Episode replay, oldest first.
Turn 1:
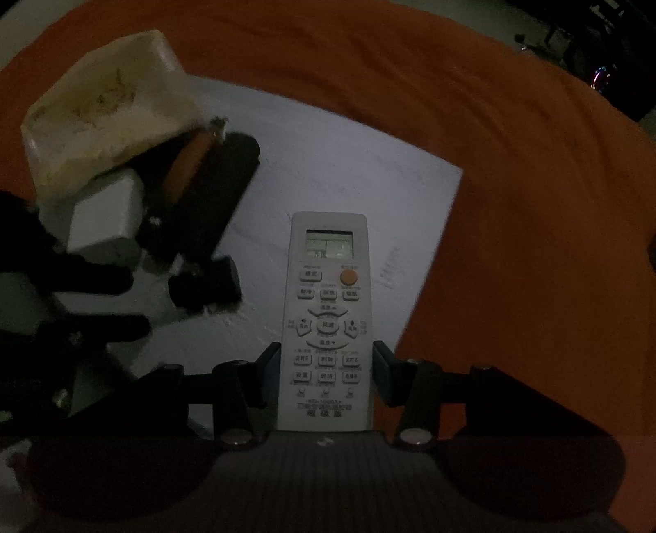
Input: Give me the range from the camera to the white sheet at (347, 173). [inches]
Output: About 7.9 inches.
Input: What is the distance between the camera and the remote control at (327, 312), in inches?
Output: About 5.0 inches.
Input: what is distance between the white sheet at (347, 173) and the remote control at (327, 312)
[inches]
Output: About 4.4 inches.
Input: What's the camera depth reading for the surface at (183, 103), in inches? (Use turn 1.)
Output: About 6.7 inches.
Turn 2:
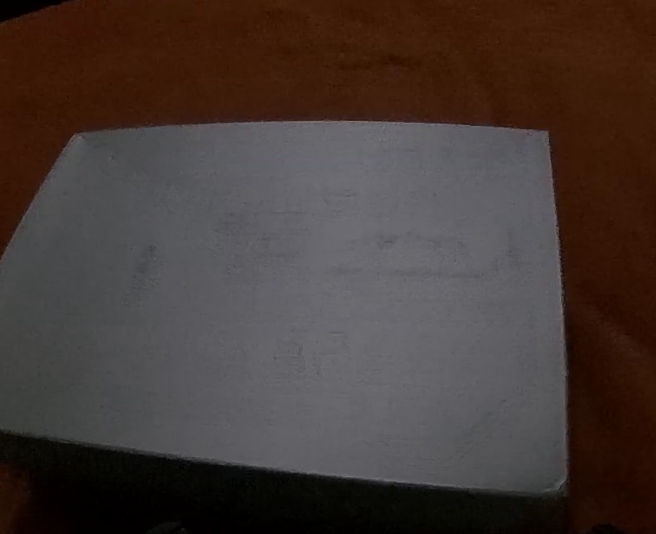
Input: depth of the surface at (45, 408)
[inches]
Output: About 13.2 inches.
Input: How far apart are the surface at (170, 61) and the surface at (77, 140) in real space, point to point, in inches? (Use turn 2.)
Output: About 13.7 inches.
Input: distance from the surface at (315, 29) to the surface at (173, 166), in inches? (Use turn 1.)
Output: About 12.2 inches.
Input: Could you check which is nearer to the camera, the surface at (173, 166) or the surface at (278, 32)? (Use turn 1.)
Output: The surface at (173, 166).
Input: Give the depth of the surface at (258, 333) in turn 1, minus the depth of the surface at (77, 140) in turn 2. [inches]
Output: -12.6 inches.
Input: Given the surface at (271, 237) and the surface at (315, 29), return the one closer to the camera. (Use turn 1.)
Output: The surface at (271, 237).
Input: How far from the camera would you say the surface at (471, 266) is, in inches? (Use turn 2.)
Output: About 13.9 inches.
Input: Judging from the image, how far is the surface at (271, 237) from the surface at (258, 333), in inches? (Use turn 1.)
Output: About 2.2 inches.
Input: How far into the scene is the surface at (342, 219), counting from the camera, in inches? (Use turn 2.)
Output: About 15.3 inches.
